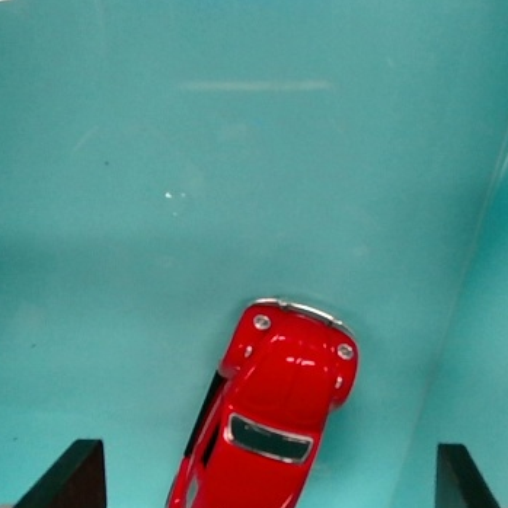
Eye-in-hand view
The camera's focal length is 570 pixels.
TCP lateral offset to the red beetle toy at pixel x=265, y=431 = 0.5 cm to the left
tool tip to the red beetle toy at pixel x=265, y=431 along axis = 3.0 cm
